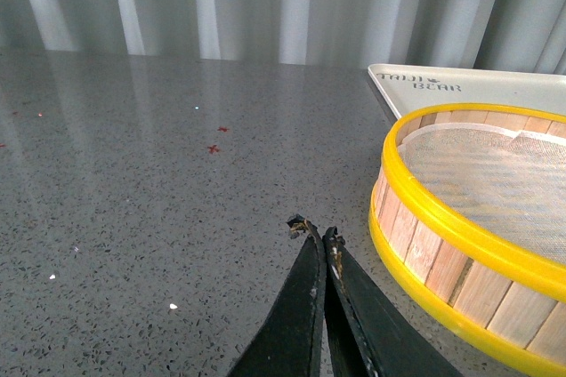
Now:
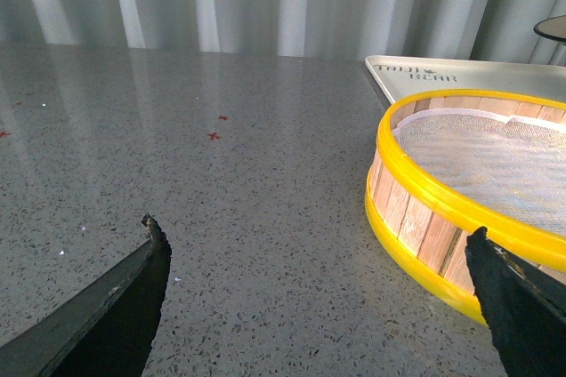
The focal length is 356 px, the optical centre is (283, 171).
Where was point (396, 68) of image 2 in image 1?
[399, 76]
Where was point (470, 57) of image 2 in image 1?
[474, 65]
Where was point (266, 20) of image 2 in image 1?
[268, 27]
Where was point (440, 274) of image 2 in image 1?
[449, 304]
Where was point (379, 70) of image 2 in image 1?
[382, 79]
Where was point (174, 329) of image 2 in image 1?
[169, 363]
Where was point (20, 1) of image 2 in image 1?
[19, 7]
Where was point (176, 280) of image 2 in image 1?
[172, 308]
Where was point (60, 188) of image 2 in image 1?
[54, 205]
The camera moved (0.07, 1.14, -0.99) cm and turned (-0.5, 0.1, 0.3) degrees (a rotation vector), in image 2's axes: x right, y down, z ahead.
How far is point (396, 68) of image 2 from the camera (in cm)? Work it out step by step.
In image 1: (399, 76)
Lens distortion: small
With the camera's turn undone = (399, 76) rotated by (0.5, -0.1, -0.3) degrees = (398, 72)
Parallax in y = 72 - 68 = 4 px, too small to triangulate
Estimated depth ≈ 64.9 cm
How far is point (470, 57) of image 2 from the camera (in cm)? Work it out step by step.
In image 1: (474, 65)
Lens distortion: small
With the camera's turn undone = (474, 65) rotated by (0.5, -0.1, -0.3) degrees = (473, 61)
Parallax in y = 61 - 57 = 4 px, too small to triangulate
Estimated depth ≈ 70.6 cm
